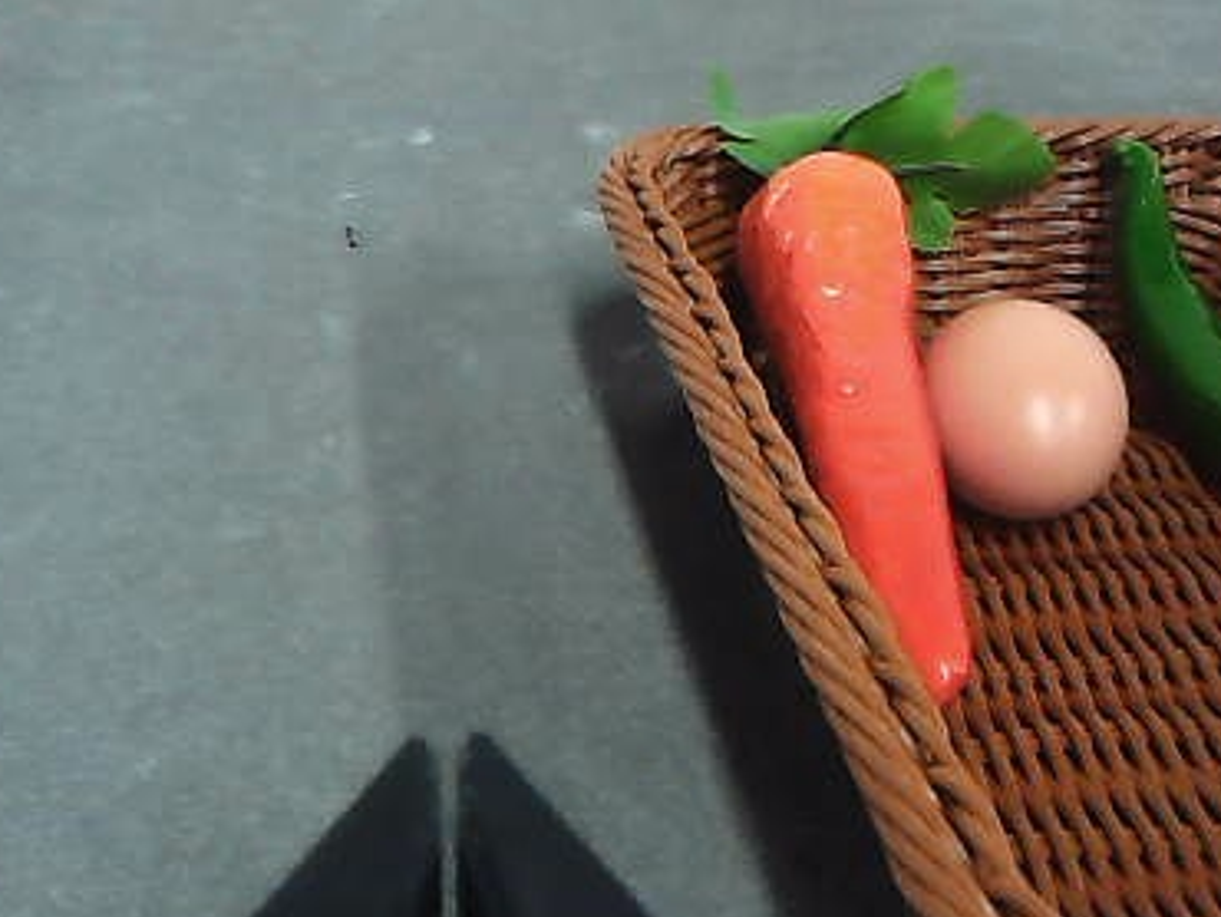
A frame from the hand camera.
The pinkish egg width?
around 4.1 cm
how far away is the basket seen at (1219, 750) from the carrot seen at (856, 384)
around 9.6 cm
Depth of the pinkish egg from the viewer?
around 31.4 cm
